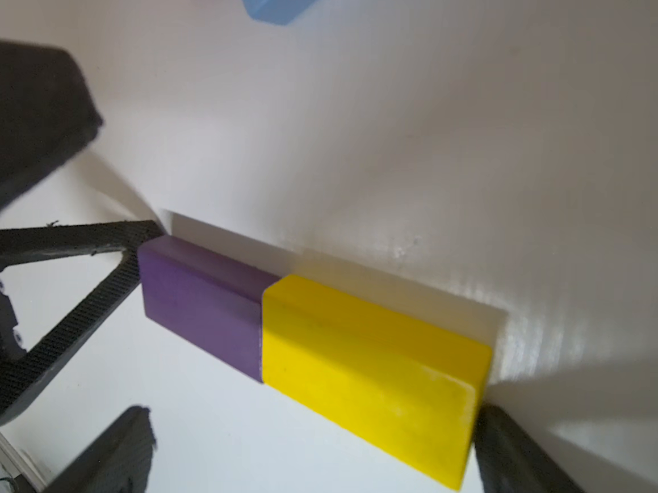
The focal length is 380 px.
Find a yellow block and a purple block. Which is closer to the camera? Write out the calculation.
Yellow block: pixel (390, 374), depth: about 8.9 cm
Purple block: pixel (200, 289), depth: about 11.9 cm
Depths: 8.9 < 11.9
Answer: yellow block
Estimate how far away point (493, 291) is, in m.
0.09
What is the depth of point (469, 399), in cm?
8.0
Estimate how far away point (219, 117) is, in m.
0.11
